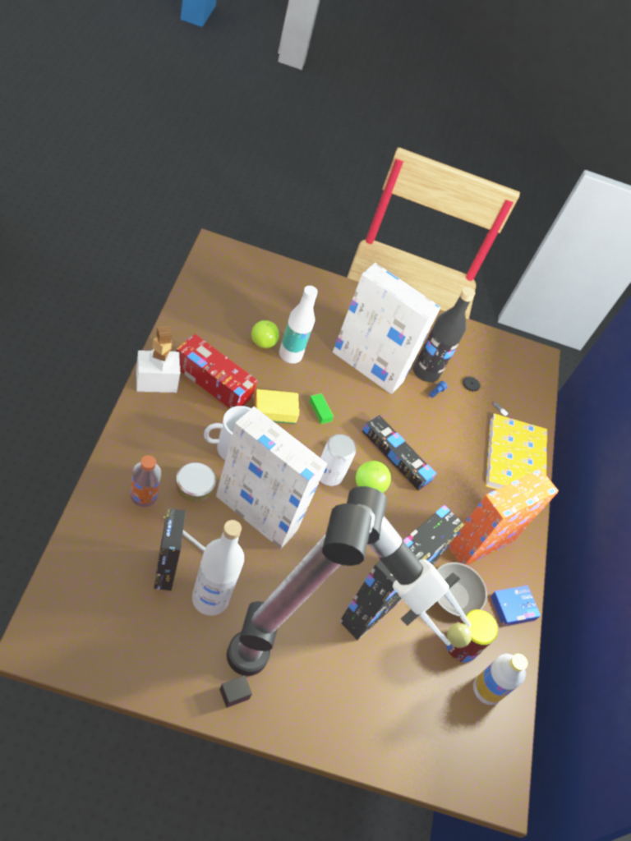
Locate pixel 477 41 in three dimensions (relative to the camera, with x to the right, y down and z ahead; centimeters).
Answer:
(91.1, -212.9, 486.4)

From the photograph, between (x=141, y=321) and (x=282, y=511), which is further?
(x=141, y=321)

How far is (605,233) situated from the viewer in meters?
3.212

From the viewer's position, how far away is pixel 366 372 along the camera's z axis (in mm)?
2195

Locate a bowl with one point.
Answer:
[464, 590]

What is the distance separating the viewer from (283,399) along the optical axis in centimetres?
205.2

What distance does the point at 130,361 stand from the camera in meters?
3.111

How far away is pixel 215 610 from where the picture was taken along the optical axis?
1726 mm

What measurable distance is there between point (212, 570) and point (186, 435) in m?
0.466

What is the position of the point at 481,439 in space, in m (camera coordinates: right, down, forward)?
(0.415, 0.048, 2.170)

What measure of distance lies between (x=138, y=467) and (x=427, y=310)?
741 mm

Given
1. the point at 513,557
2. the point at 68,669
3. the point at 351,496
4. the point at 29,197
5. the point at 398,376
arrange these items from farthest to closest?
the point at 29,197 → the point at 398,376 → the point at 513,557 → the point at 68,669 → the point at 351,496

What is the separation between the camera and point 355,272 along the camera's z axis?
2973mm

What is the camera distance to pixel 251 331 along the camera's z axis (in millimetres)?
2161

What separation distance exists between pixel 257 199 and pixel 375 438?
201.6cm

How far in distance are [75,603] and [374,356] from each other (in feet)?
3.015

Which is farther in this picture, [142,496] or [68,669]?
[142,496]

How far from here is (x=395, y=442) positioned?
2056mm

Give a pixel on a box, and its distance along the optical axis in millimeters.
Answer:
(269, 477), 1722 millimeters
